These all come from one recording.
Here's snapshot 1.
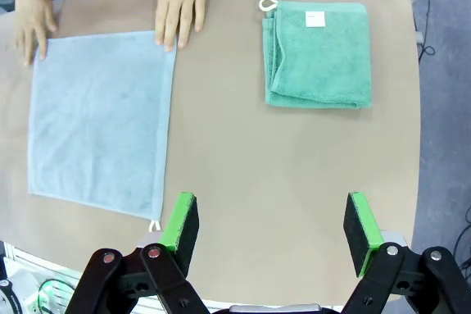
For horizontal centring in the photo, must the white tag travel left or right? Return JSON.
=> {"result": "left"}
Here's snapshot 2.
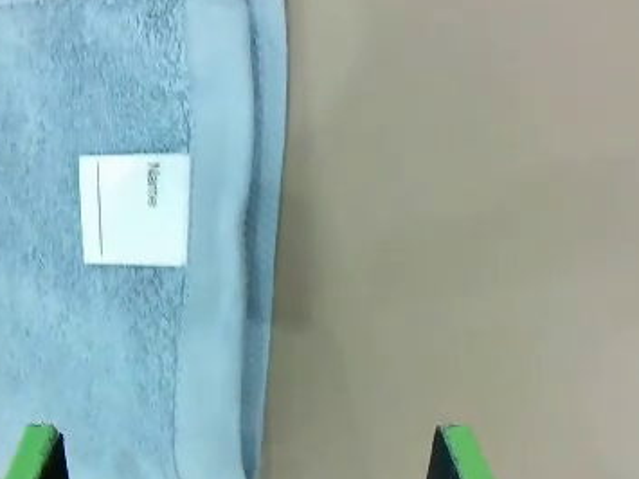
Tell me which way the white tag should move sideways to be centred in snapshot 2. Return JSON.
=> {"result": "right"}
